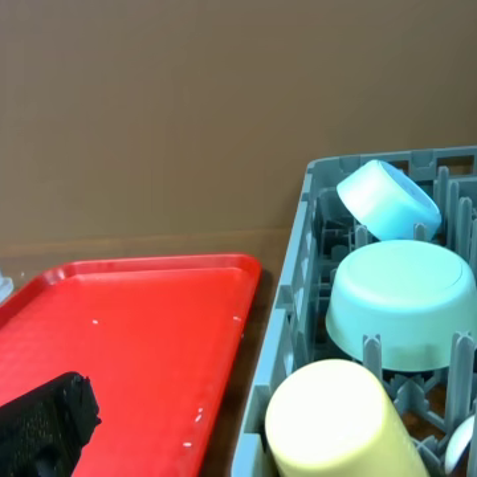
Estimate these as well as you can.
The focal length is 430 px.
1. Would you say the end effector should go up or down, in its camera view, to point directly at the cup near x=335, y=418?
Down.
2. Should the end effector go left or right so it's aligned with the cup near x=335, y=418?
Right.
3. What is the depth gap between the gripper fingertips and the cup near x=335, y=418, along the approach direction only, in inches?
2.2 inches.
